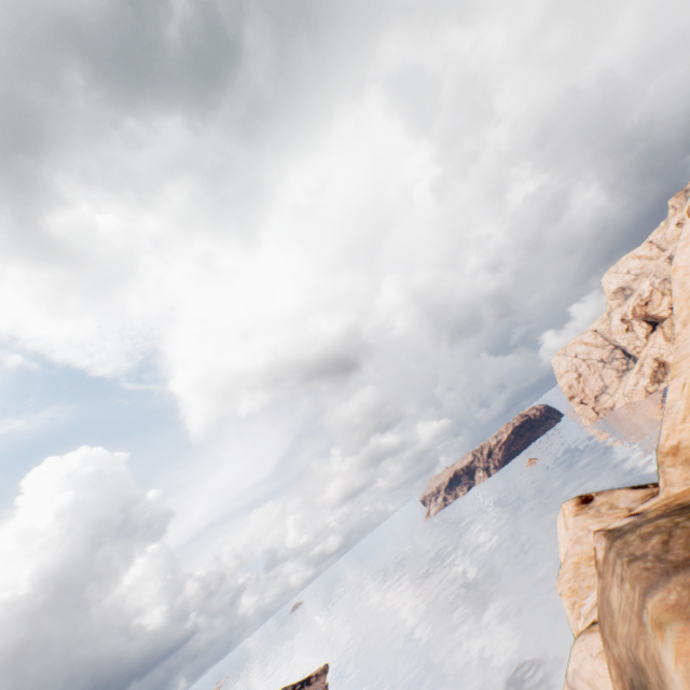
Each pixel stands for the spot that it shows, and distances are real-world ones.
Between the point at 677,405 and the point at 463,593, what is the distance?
292 feet

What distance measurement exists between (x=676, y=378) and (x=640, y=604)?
969 centimetres

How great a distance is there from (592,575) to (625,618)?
12915 mm

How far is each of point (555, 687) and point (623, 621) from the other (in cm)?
5168

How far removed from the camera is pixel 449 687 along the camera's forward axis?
173ft

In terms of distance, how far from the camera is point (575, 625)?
14.3 m

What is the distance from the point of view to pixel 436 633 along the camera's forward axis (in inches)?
2808

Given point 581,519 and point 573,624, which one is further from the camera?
point 581,519

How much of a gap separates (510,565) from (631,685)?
86.9m

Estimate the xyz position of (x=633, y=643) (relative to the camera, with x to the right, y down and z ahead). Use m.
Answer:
(4.38, 4.53, 5.24)

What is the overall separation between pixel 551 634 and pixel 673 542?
59.7 metres

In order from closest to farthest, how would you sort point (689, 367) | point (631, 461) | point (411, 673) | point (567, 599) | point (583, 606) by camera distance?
point (689, 367), point (583, 606), point (567, 599), point (411, 673), point (631, 461)

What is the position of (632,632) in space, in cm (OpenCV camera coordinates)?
(444, 444, 534)

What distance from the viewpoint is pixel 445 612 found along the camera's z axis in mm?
76562

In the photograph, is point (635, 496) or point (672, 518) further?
point (635, 496)

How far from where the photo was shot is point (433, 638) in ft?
229

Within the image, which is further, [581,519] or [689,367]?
[581,519]

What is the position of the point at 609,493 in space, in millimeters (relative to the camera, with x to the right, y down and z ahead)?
(16075, 9003, 20953)

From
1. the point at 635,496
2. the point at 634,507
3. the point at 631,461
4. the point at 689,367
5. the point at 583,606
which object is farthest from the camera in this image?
the point at 631,461

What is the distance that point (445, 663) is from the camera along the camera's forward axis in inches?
2325

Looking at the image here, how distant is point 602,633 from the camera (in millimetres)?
6258

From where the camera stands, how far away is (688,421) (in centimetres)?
1073

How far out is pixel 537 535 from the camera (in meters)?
78.2
